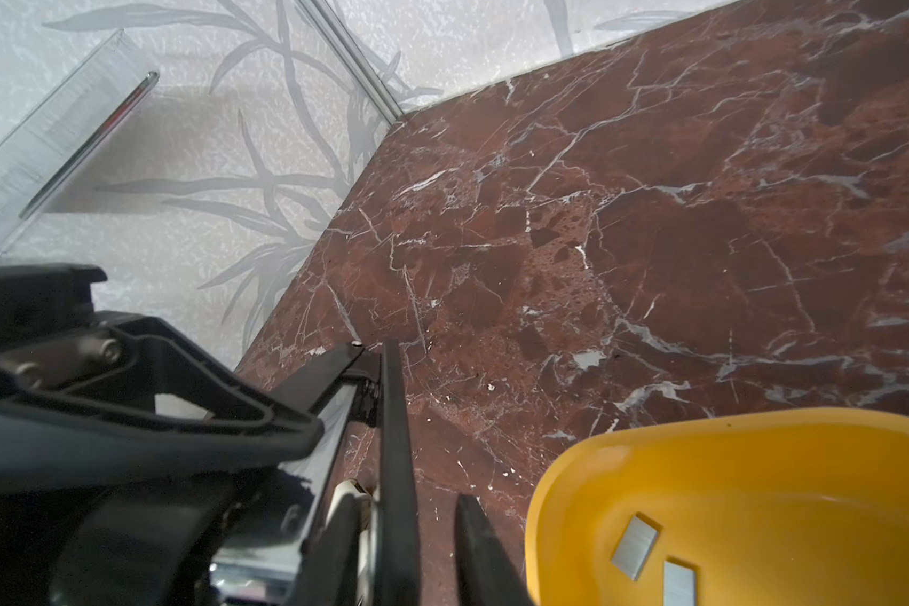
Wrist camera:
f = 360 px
By how much, and which way, is the yellow tray at (784, 500) off to the side of the gripper? Answer: Right 18 centimeters
I need the approach-axis distance from the fingertips to the yellow tray at (784, 500). Answer: Around 5 centimeters
